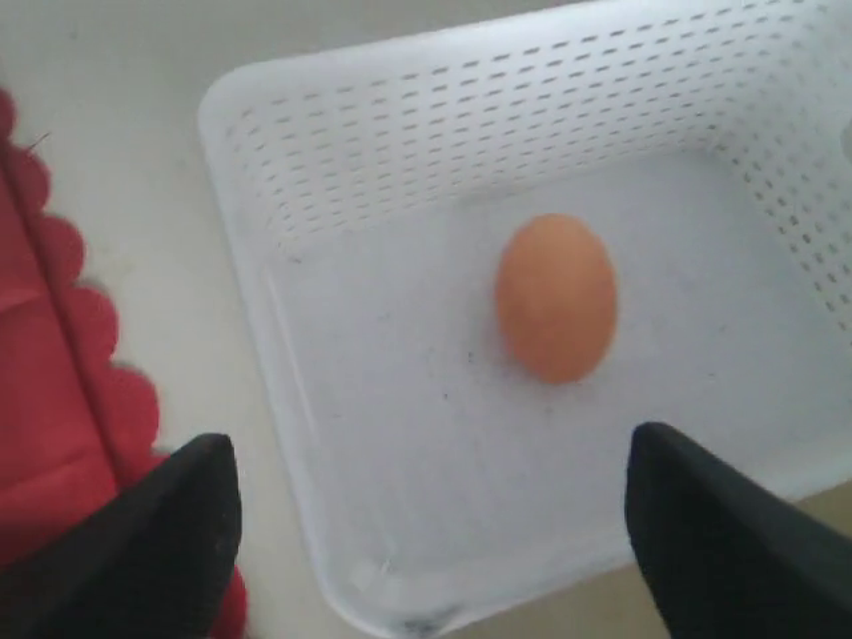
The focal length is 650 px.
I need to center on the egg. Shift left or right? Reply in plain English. Right, I think.
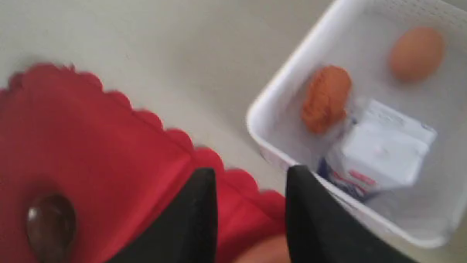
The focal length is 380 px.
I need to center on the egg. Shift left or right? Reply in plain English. Right, I think.
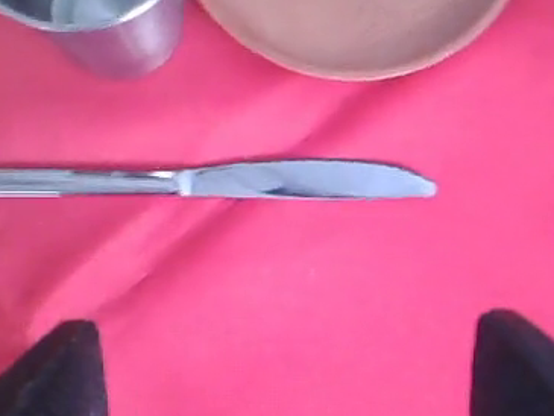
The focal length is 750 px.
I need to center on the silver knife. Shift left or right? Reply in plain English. Left, I think.
